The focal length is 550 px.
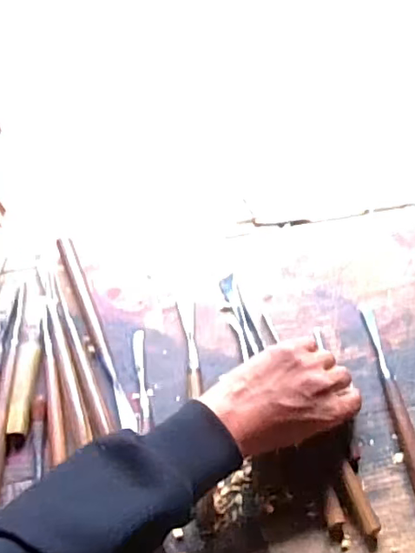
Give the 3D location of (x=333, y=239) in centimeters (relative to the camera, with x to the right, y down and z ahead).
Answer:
(15.4, -4.3, 65.5)

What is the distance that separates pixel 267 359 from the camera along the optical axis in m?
0.460

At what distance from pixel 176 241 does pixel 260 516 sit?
34.3 centimetres

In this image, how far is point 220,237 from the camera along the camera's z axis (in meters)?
0.686

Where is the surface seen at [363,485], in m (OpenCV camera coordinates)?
(0.147, 0.198, 0.484)

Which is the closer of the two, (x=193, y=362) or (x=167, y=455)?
(x=167, y=455)

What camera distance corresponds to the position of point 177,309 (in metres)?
0.628

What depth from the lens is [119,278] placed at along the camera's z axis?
0.662m

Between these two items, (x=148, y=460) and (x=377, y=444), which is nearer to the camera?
(x=148, y=460)

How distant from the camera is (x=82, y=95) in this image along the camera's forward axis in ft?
5.804

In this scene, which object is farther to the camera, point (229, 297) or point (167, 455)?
point (229, 297)

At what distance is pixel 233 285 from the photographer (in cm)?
62.9

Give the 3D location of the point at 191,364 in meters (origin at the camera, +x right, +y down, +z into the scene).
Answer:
(-0.014, 0.093, 0.576)

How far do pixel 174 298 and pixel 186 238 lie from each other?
0.287ft

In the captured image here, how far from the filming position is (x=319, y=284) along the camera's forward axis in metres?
0.624

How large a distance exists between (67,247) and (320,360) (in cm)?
34.4

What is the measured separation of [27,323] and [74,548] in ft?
1.094

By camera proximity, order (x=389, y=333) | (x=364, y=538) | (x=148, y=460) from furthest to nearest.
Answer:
(x=389, y=333) → (x=364, y=538) → (x=148, y=460)

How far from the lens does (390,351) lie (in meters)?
0.558

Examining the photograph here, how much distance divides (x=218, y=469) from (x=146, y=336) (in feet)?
0.737

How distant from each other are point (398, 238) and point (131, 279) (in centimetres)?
31.8

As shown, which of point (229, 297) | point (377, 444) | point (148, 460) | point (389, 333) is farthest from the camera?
point (229, 297)

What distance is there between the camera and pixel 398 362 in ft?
1.804
